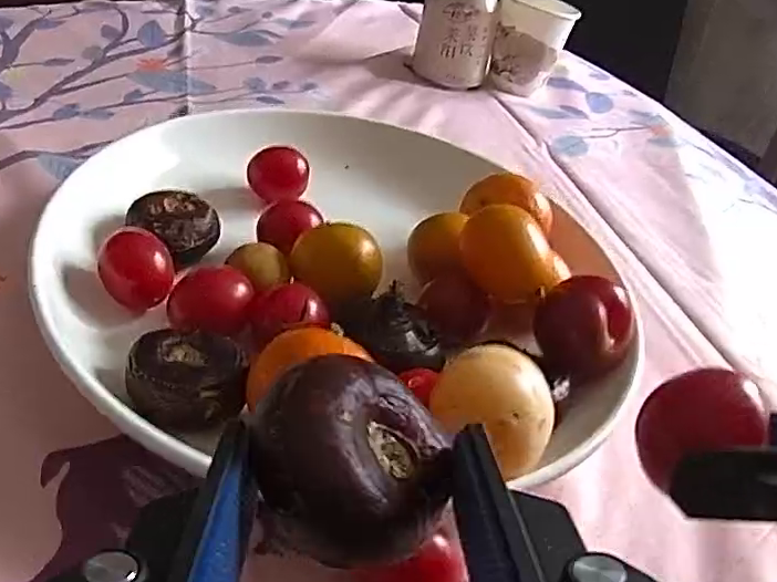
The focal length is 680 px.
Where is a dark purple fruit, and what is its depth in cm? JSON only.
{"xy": [350, 473], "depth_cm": 10.9}
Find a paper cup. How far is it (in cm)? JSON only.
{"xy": [528, 41], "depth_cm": 54.5}
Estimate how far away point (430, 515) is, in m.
0.115
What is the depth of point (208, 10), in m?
0.623
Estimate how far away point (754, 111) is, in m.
1.425
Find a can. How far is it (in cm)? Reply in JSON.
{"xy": [456, 30], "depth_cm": 53.1}
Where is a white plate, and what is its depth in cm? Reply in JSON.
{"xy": [362, 163], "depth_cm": 38.3}
